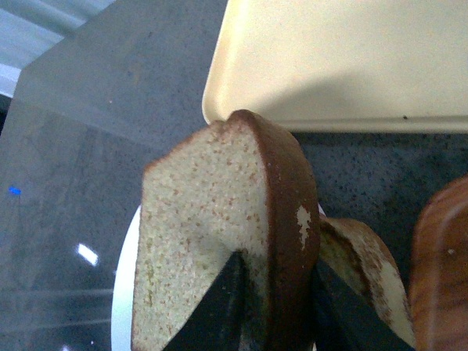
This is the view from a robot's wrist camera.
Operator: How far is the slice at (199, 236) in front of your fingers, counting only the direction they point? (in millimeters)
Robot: 14 mm
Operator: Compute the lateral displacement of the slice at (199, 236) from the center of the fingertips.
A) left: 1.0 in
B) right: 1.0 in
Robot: A
